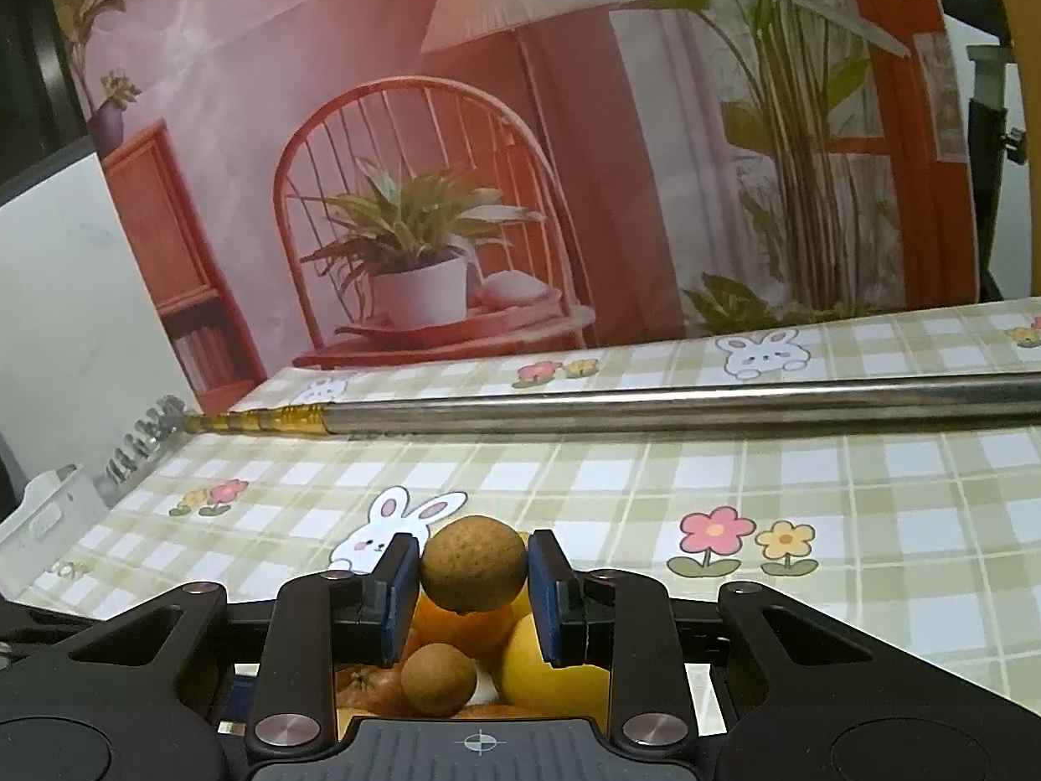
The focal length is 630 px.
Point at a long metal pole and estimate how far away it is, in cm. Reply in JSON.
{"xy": [945, 409], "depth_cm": 31.8}
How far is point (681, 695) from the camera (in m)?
0.064
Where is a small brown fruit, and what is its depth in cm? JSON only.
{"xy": [439, 674], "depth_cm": 20.5}
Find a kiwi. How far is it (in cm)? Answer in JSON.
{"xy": [471, 568], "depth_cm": 14.1}
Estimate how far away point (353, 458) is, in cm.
54.6
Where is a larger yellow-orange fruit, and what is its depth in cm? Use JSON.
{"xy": [554, 693], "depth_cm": 20.9}
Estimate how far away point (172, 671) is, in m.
0.065
